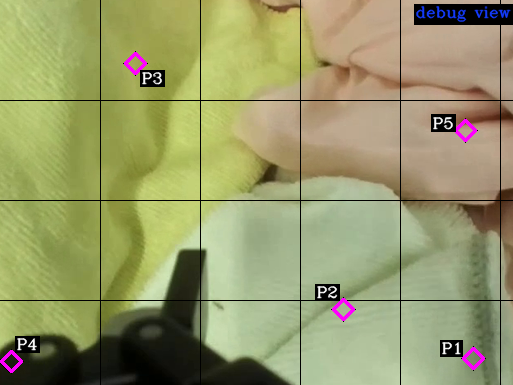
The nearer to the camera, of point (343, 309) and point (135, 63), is point (343, 309).
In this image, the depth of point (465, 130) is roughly 19.6 centimetres.
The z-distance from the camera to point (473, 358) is 18.2 centimetres.
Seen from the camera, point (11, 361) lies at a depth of 10.5 centimetres.
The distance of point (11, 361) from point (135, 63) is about 13.4 centimetres.
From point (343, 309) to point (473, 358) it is 4.1 centimetres.
